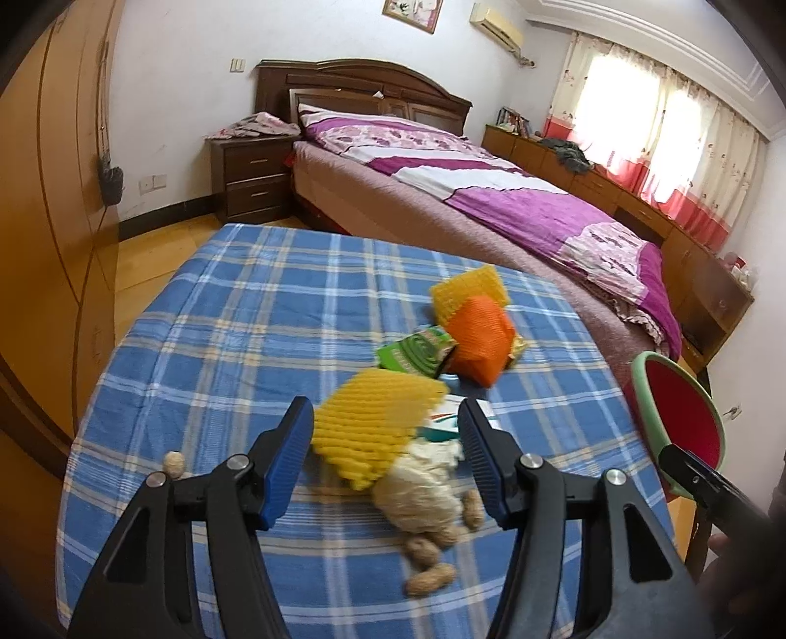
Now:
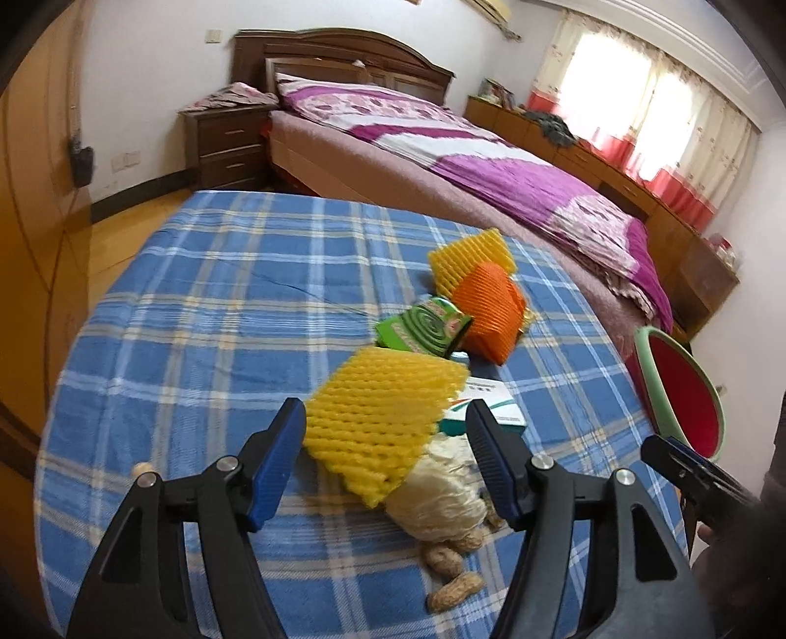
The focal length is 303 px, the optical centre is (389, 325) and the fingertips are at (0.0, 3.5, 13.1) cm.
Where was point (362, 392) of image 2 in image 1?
[359, 403]
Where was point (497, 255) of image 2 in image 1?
[491, 289]
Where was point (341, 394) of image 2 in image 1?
[342, 404]
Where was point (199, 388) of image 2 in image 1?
[226, 395]
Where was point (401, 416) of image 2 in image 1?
[388, 421]
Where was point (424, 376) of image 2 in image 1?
[411, 392]
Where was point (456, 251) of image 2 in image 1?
[454, 286]
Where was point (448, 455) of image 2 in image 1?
[426, 456]
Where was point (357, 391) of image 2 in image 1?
[355, 402]
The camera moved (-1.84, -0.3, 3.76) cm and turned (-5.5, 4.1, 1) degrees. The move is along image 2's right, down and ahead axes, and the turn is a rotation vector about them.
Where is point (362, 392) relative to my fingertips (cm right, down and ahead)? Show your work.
Same point in image 1: (359, 403)
Lens distortion: small
With the camera's turn undone = (359, 403) rotated by (5.5, -4.1, -1) degrees = (339, 374)
Disparity in x = 339 - 362 = -23 px
Pixels from centre = 339 - 389 = -50 px
Depth = (focal length × move right - pixels from centre × move ahead) / disparity = (303 × (-1.84) - (-50) × 3.76) / (-23) = (-557.52 - (-188)) / (-23) = -369.52 / (-23) = 16.1 cm
Right of the camera = (x - centre x) × depth / focal length = (362 - 389) × 16.1 / 303 = -1.4 cm
Down from the camera = (y - centre y) × depth / focal length = (392 - 325) × 16.1 / 303 = 3.6 cm
From the fingertips = (right, down, depth) - fingertips = (-1.4, 3.6, 16.1) - (0.0, 3.5, 13.1) = (-1.4, 0.1, 3.0) cm
Between the fingers? no
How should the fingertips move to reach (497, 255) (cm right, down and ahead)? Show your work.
Same point in image 1: (491, 289)
Lens distortion: too large to triangulate
Depth by eye ≈ 27.3 cm
Right of the camera ≈ 10.4 cm
Down from the camera ≈ -6.7 cm
From the fingertips = (right, down, depth) - fingertips = (10.4, -6.7, 27.3) - (0.0, 3.5, 13.1) = (10.4, -10.2, 14.2) cm
Between the fingers? no
